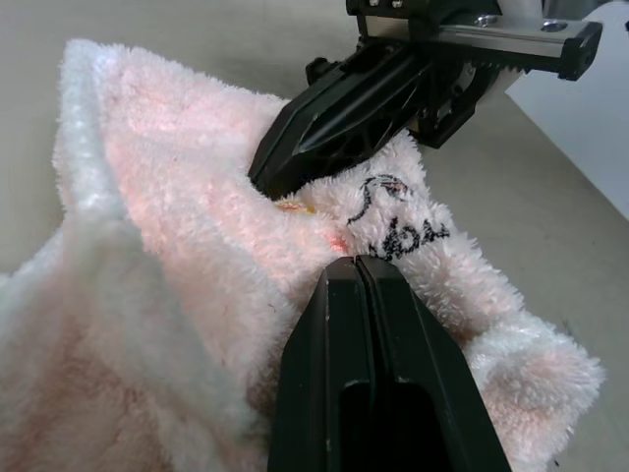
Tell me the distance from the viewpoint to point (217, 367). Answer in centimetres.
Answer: 6.5 centimetres
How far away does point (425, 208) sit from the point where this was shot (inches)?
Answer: 4.0 inches
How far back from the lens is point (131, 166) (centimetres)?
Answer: 9.1 centimetres
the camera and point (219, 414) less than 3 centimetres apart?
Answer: No
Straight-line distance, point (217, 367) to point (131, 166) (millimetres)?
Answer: 54 millimetres
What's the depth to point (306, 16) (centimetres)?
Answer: 26.7 centimetres
